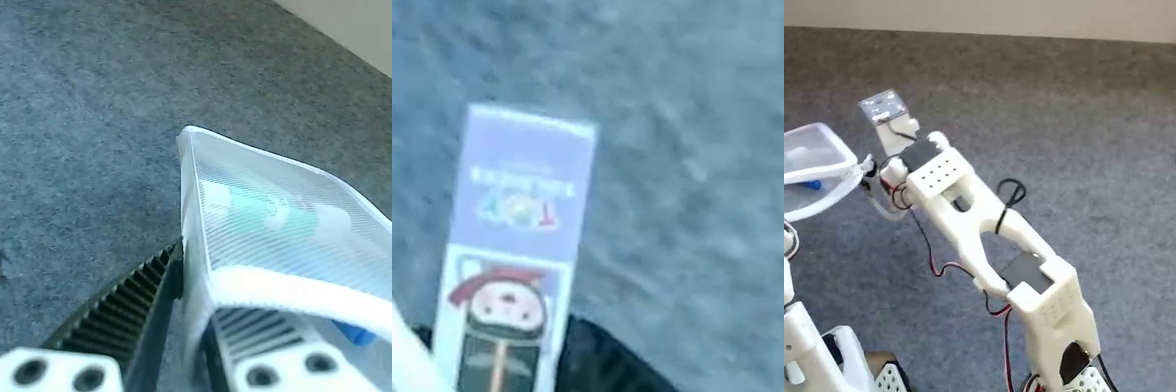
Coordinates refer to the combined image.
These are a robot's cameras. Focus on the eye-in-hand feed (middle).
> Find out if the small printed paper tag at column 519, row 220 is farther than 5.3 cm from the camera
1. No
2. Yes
2. Yes
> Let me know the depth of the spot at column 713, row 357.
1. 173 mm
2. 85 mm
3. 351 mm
1. 173 mm
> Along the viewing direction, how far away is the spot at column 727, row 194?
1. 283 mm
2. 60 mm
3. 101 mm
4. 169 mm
4. 169 mm
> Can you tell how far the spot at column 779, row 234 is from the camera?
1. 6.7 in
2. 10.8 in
1. 6.7 in
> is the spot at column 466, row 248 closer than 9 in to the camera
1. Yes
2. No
1. Yes
